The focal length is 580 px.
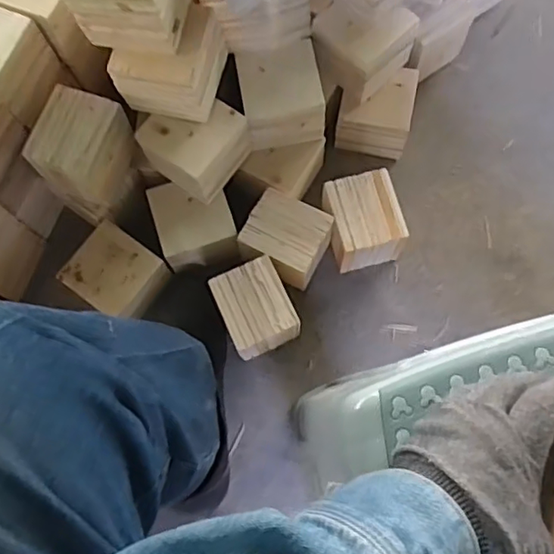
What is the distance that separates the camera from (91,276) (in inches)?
28.85

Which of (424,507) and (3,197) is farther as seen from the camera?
(3,197)

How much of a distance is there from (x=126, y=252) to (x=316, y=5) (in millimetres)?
393

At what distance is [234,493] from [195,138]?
42.8 cm

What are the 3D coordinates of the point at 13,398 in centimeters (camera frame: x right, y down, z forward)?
(-12.0, 5.5, 26.6)

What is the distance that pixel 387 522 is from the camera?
1.046 ft

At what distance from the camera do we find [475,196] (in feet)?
2.684

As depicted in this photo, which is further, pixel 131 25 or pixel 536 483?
pixel 131 25

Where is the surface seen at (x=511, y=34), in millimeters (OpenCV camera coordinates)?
(362, -375, 903)

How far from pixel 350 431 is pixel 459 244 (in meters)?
0.420

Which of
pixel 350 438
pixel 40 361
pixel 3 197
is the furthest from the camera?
pixel 3 197

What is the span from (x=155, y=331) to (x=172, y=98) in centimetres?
26.0

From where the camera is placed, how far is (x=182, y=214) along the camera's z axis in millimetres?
749

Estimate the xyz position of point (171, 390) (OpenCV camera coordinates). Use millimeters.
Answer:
(-102, 109, 565)

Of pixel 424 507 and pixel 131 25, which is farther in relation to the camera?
pixel 131 25

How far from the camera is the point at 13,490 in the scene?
25.4 cm

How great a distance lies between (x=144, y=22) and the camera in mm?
574

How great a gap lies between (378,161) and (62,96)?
1.395 ft

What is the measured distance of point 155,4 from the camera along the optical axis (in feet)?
1.801

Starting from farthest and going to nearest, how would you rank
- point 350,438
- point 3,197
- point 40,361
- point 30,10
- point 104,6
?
point 3,197, point 30,10, point 104,6, point 350,438, point 40,361

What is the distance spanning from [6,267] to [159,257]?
207 millimetres

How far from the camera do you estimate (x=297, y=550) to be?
11.40 inches

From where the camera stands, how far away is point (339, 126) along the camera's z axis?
31.34 inches
